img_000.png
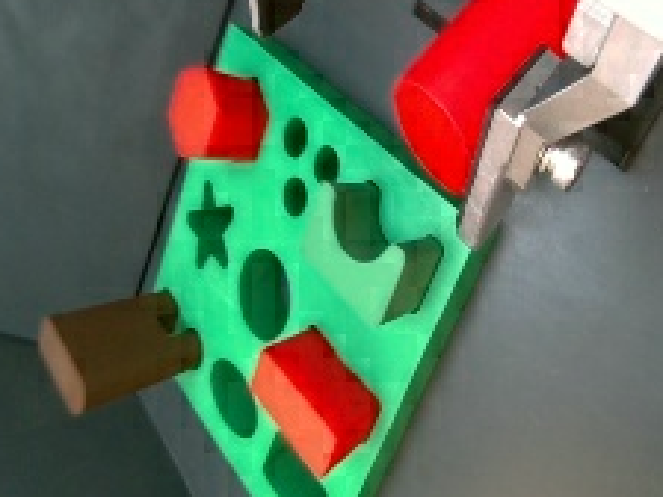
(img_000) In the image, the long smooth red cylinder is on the right.
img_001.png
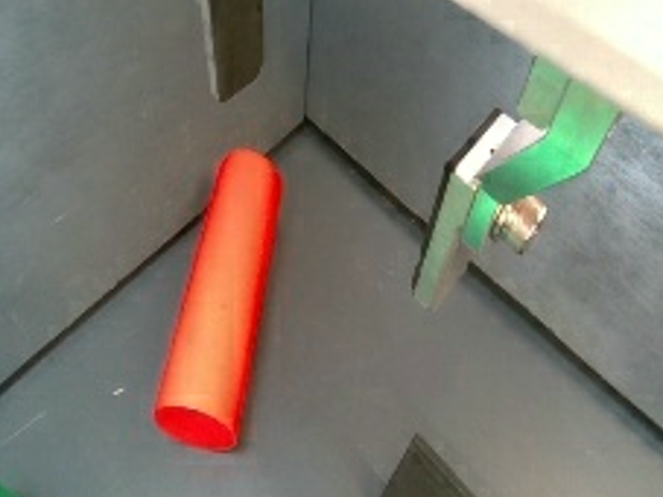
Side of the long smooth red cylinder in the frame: left.
